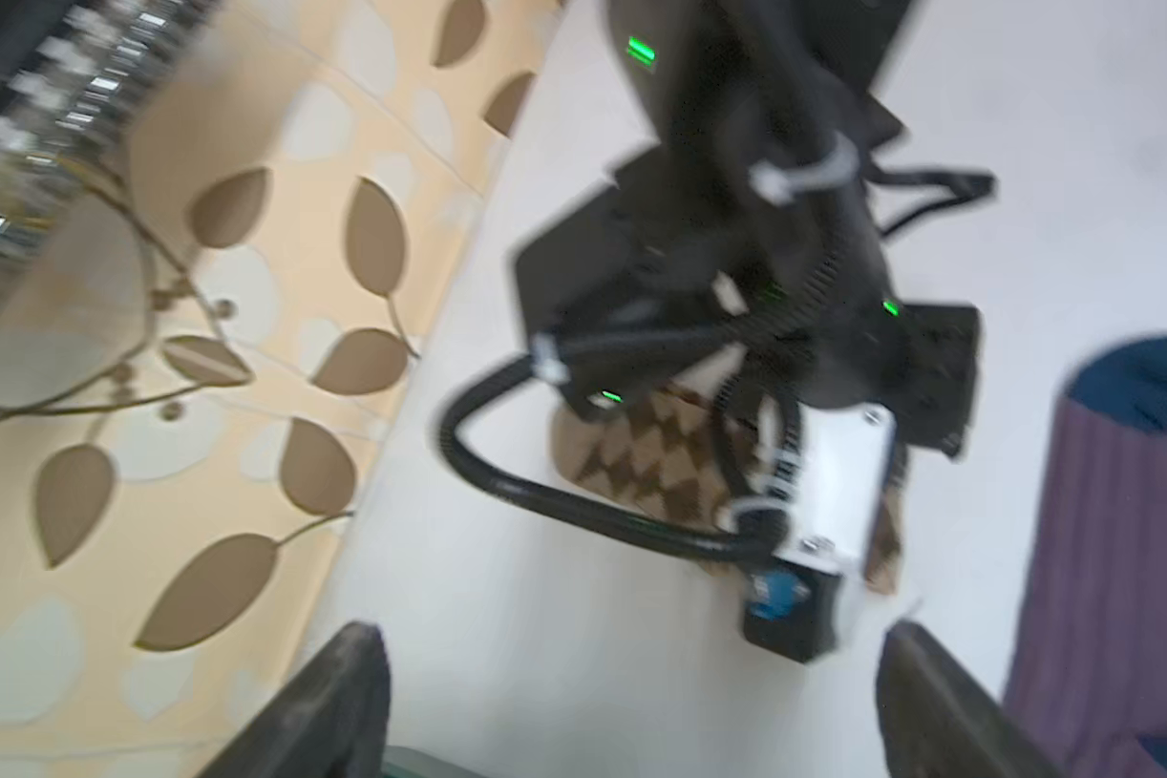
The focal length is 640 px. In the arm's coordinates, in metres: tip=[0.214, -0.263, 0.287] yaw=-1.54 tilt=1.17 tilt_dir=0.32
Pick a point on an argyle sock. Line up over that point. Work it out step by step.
Argyle sock: pixel (1142, 663)
Spot straight below the gripper: (981, 740)
Offset right in the image ≈ 0.069 m
Offset up in the image ≈ 0.022 m
Image right, in the arm's axes = (cos(yaw), sin(yaw)) = (cos(-1.54), sin(-1.54)) = (0.031, -1.000)
Image up, in the arm's axes = (-sin(yaw), cos(yaw)) = (1.000, 0.031)
Move = offset right · image right + offset up · image up = 0.069 · (0.031, -1.000) + 0.022 · (1.000, 0.031) = (0.024, -0.068) m
Target = tip + move = (0.214, -0.263) + (0.024, -0.068) = (0.238, -0.331) m
Distance to move = √(0.024² + (-0.068)²) = 0.072 m
Already lined up (within 0.02 m)? 0.072 ≥ 0.02, so no
